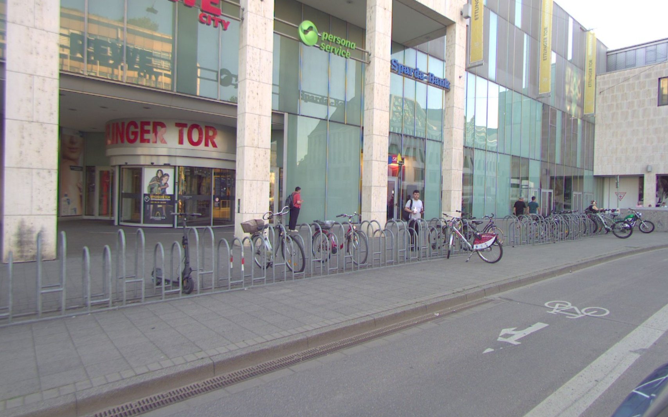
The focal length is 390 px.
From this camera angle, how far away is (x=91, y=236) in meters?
11.6

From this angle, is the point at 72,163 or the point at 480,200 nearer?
the point at 72,163

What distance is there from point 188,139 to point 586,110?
122ft

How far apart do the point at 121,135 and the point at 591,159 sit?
42130 mm

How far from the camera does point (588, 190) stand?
37634 millimetres

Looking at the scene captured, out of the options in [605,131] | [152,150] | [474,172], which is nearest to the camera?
[152,150]

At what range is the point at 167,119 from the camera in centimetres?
1481

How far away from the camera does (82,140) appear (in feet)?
62.0

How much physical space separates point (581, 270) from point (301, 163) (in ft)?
34.6

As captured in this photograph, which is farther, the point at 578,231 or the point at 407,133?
the point at 407,133

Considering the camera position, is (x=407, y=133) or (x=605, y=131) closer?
(x=407, y=133)

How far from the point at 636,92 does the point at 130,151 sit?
43.0m

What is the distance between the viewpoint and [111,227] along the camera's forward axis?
14.6 meters

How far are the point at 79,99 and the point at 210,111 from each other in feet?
13.3

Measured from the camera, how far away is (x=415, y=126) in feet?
67.6

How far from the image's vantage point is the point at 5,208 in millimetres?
7489

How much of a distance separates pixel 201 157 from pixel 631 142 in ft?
131

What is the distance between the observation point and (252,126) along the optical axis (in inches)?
429

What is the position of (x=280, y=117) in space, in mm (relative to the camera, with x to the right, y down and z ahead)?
(-2165, -3566, 15653)

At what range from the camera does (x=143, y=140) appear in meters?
14.8

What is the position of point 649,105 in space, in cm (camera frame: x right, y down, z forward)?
(2909, -920, 3573)

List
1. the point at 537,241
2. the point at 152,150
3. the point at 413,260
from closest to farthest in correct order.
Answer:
the point at 413,260
the point at 537,241
the point at 152,150

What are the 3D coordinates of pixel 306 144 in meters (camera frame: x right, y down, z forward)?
(-1.17, -2.60, 16.16)
